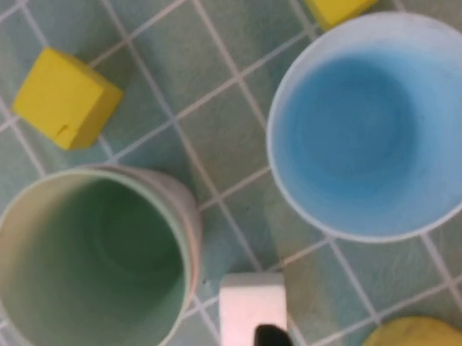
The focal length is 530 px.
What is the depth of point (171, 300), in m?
0.235
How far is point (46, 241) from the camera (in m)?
0.235
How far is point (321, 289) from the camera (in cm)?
28.3
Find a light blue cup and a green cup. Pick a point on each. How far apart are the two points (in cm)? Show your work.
Light blue cup: at (366, 127), depth ~ 26.1 cm
Green cup: at (95, 263), depth ~ 27.9 cm
Offset in the image plane ~ 15.2 cm
Depth offset = 27.9 - 26.1 = 1.8 cm
Distance = sqrt(offset in the image plane**2 + depth offset**2) = sqrt(15.2**2 + 1.8**2) = 15.3 cm
